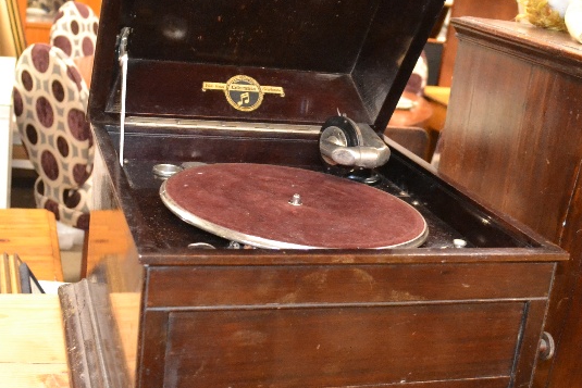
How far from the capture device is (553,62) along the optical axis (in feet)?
4.26

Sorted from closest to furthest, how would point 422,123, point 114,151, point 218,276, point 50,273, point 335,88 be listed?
point 218,276 → point 114,151 → point 335,88 → point 50,273 → point 422,123

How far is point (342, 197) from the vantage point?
121 centimetres

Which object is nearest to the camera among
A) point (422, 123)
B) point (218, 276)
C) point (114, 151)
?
point (218, 276)

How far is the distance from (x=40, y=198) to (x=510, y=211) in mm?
2313

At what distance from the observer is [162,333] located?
33.5 inches

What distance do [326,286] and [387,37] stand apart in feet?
2.30

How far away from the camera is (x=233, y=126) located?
143cm

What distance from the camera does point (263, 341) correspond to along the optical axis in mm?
892

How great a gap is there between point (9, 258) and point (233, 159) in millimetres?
800

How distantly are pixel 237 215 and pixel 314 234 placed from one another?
11 centimetres

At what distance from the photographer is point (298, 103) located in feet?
4.86

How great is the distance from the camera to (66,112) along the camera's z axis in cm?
288

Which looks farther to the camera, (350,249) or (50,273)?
(50,273)

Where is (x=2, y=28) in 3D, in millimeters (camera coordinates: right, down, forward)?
(-1561, -896, 4362)

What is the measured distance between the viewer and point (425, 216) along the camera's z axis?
126 centimetres

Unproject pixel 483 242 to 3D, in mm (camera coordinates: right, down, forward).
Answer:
(262, 66, 1116)

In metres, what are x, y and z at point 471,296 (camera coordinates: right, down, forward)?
(0.21, 0.12, 0.96)

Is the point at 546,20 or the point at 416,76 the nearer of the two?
the point at 546,20

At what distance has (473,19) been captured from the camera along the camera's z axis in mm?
1600

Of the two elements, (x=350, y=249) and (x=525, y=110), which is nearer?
(x=350, y=249)

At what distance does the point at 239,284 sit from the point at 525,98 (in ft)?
2.40

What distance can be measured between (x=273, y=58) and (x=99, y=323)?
1.89 feet
